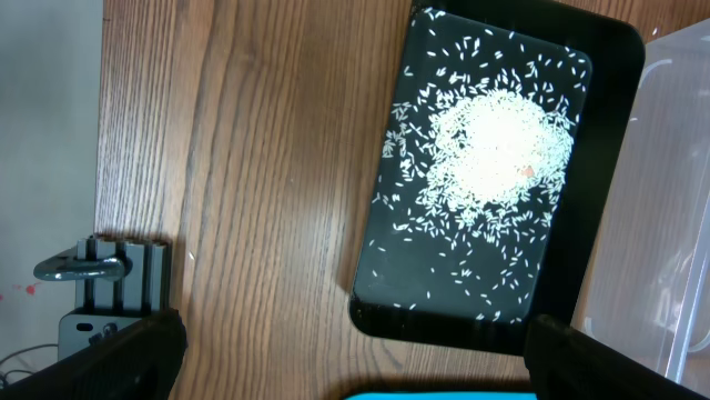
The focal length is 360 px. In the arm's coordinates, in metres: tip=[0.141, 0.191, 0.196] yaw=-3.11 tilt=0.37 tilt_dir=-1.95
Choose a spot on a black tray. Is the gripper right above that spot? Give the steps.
Black tray: pixel (417, 305)
Going straight down, the gripper lands at: (317, 211)
Error right in the image ≈ 0.087 m
Error up in the image ≈ -0.084 m
Image right, in the arm's axes = (cos(yaw), sin(yaw)) = (cos(-3.11), sin(-3.11)) = (-1.000, -0.032)
Image up, in the arm's axes = (-sin(yaw), cos(yaw)) = (0.032, -1.000)
Move = error right × image right + error up × image up = 0.087 × (-1.000, -0.032) + (-0.084) × (0.032, -1.000) = (-0.090, 0.081) m
New position = tip + move = (0.141, 0.191) + (-0.090, 0.081) = (0.051, 0.272) m
Length of the move = √((-0.090)² + 0.081²) = 0.121 m
Lined up (within 0.02 m)? 0.121 ≥ 0.02, so no
